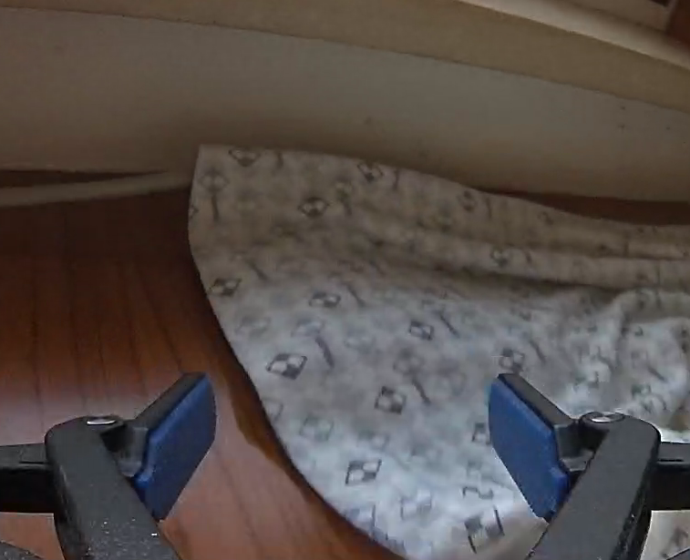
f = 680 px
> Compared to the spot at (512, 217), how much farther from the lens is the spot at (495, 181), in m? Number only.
0.068
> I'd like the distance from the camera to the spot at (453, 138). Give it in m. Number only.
0.371
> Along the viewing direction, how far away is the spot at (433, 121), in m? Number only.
0.359
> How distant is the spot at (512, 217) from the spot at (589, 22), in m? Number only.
0.145
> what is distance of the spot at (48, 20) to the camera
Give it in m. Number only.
0.238
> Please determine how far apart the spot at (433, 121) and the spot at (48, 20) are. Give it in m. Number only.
0.206
